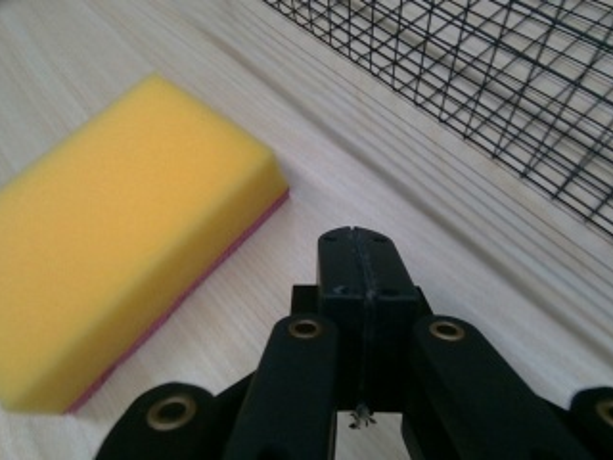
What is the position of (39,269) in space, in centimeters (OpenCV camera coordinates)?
(-8.2, 1.2, 12.7)

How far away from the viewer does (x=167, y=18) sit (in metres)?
0.228

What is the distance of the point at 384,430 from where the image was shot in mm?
111

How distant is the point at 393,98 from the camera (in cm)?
18.2

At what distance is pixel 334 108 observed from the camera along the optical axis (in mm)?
184

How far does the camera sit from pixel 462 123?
17.2 cm

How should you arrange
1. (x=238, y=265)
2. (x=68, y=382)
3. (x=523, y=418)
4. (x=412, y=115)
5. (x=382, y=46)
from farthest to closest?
(x=382, y=46) > (x=412, y=115) > (x=238, y=265) > (x=68, y=382) > (x=523, y=418)

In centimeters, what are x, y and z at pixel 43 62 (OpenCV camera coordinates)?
(-14.2, -9.1, 22.4)

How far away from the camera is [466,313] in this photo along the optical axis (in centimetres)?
13.7

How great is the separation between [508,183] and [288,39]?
0.414 ft

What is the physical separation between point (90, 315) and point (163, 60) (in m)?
0.146

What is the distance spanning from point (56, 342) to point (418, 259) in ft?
0.381

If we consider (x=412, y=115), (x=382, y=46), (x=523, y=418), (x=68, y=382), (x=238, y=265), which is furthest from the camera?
(x=382, y=46)

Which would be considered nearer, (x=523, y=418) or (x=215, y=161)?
(x=523, y=418)

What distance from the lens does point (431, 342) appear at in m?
0.066

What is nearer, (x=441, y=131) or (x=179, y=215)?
(x=179, y=215)

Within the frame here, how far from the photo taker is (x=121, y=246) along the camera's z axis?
0.420 ft

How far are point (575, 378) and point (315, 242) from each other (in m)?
0.094

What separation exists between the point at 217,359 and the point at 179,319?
0.021m

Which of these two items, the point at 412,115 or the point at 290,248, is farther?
the point at 412,115

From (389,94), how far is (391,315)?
0.133 metres

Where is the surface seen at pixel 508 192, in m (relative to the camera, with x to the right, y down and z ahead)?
(0.076, -0.014, 0.155)

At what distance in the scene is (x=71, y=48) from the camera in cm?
22.6
